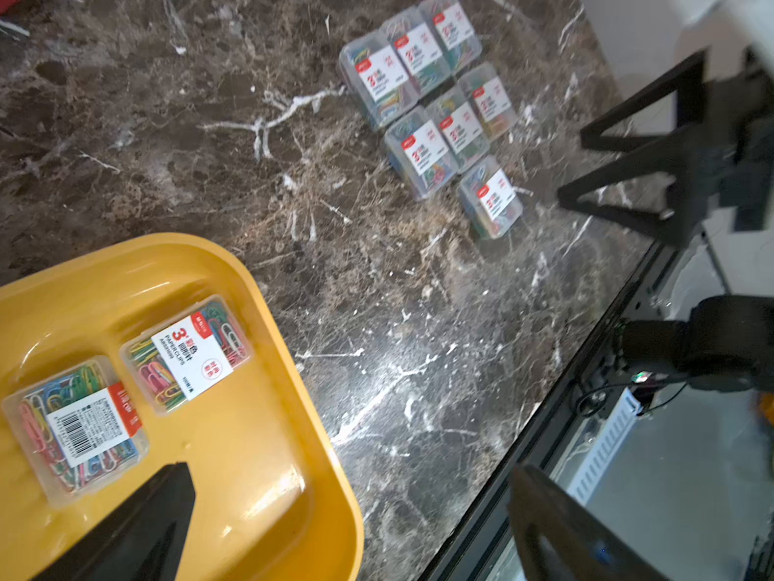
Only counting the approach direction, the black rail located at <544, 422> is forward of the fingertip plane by 8.5in.
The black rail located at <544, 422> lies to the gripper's right.
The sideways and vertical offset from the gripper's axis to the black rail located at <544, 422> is 9.0in right and 8.2in down.
